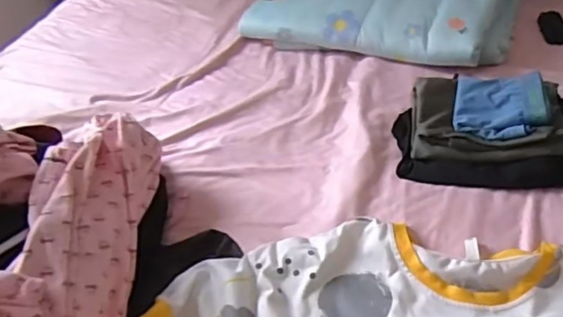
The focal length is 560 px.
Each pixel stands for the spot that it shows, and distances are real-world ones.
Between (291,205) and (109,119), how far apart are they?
0.274 m

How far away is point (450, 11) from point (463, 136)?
1.068 feet

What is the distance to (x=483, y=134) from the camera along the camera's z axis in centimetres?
79.6

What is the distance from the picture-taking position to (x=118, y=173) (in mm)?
765

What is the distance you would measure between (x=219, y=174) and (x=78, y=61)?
0.500 metres

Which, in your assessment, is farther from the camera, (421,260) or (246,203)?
(246,203)

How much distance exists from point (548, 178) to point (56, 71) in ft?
3.088

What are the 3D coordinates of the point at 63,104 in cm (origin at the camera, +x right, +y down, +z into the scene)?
(-37.1, -9.9, 107.6)

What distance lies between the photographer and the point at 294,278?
0.702m

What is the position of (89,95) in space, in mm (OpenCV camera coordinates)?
(-337, -119, 1101)

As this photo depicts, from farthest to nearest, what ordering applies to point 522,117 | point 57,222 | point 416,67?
point 416,67 > point 522,117 > point 57,222

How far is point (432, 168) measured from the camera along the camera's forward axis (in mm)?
815

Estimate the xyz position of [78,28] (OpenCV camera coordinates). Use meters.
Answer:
(-0.437, -0.294, 1.336)

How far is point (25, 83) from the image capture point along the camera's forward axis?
116.3 cm

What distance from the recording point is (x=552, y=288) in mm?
632

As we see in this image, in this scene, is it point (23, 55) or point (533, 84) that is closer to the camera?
point (533, 84)

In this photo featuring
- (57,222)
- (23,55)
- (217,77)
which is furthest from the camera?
(23,55)

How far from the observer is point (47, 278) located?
0.624 m

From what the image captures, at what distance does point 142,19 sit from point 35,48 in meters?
0.220

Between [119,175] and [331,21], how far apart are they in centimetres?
52.5

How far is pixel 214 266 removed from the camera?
723 mm

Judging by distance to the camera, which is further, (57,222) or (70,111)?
(70,111)

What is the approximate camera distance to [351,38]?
3.596 feet
